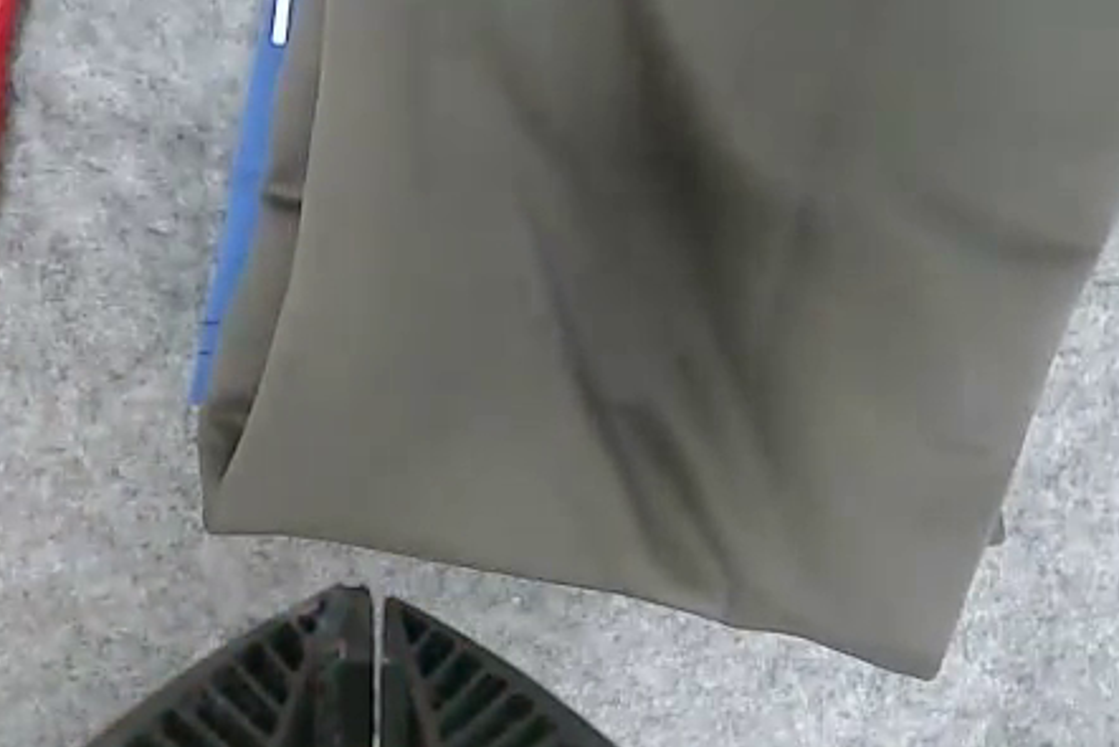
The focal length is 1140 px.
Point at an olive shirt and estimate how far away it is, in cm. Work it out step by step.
Pixel: (707, 208)
Endpoints: (278, 93), (1093, 261)
Apparent span = sqrt((1093 - 278)^2 + (261 - 93)^2) = 832 px
True span ≈ 14.4 cm
Depth = focal length * true span / apparent span = 1140 * 14.4 / 832 = 19.7 cm
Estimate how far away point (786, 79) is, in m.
0.198
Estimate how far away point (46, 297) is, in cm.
25.1
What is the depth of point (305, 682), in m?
0.116
